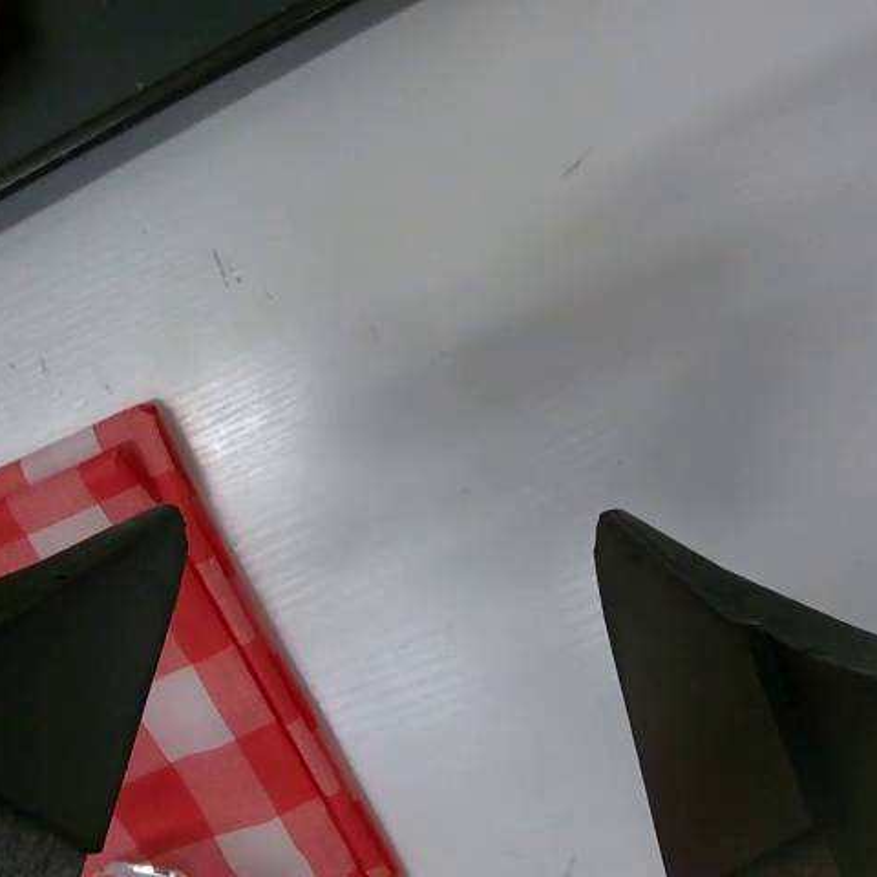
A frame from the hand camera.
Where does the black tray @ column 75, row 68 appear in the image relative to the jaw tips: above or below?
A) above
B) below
A
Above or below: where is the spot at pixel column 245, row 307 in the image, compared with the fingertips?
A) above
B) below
A
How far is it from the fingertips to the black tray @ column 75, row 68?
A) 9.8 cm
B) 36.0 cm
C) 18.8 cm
C
